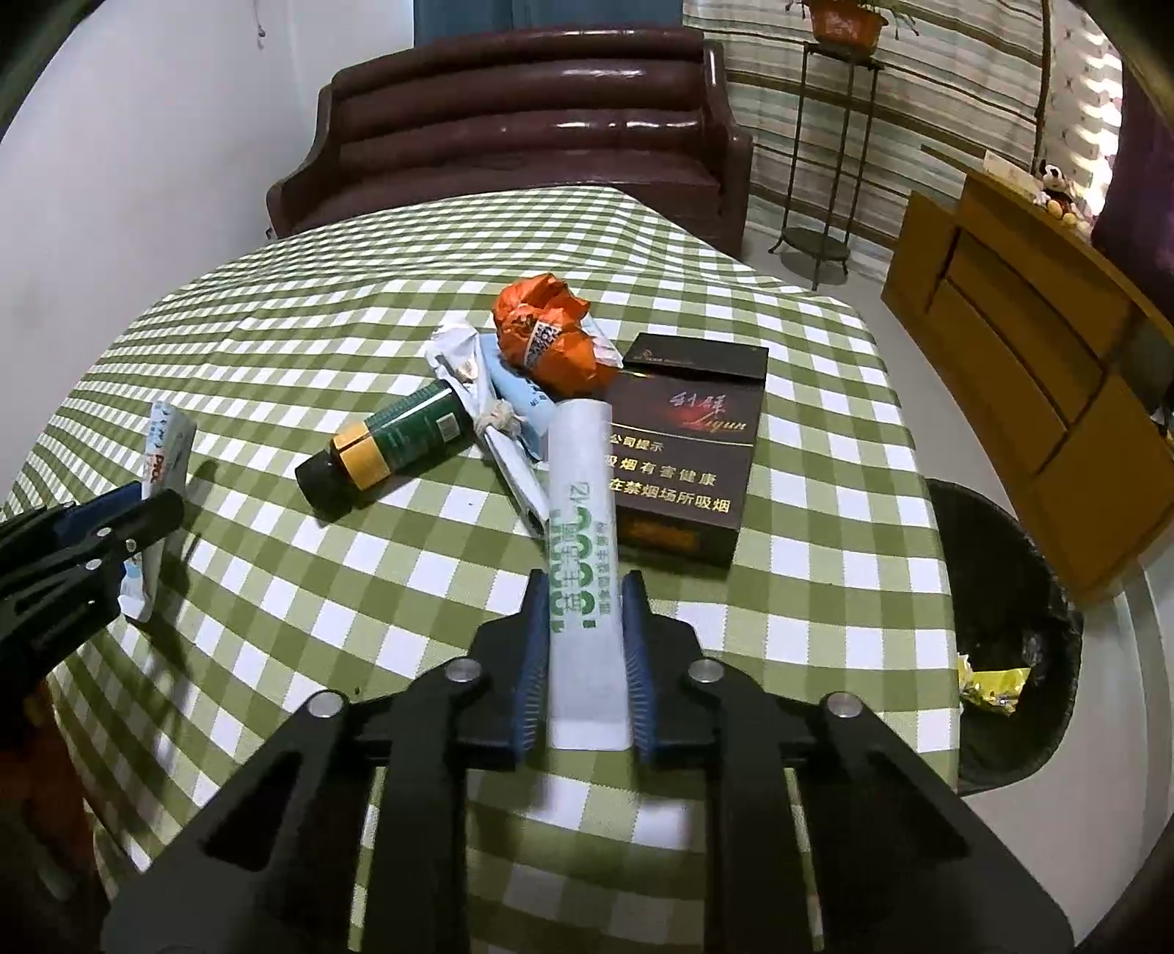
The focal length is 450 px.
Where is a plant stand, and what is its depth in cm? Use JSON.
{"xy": [813, 243], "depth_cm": 140.3}
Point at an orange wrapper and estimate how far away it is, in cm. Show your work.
Pixel: (544, 339)
Opposite edges: (505, 358), (582, 325)
Apparent span = √((582 − 505)² + (358 − 325)²) = 84 px
Real span ≈ 3.4 cm
Depth = focal length × real span ÷ apparent span = 450 × 3.4 ÷ 84 = 18.2 cm
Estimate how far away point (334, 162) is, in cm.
150.1
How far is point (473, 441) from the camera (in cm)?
17.9
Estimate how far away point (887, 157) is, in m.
1.13
